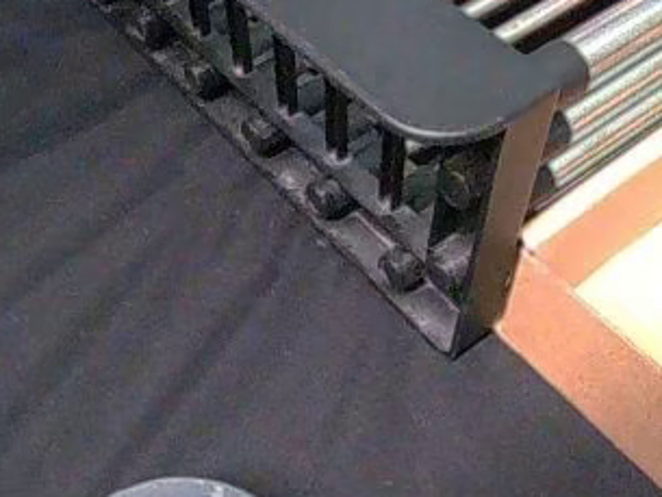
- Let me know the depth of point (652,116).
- 212 millimetres
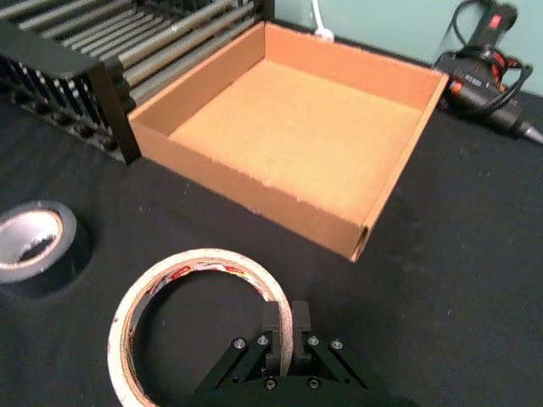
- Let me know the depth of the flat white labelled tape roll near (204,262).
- 198 millimetres
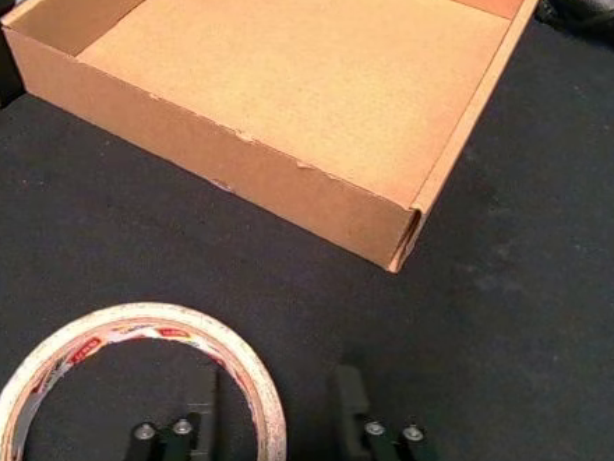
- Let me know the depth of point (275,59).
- 284 millimetres
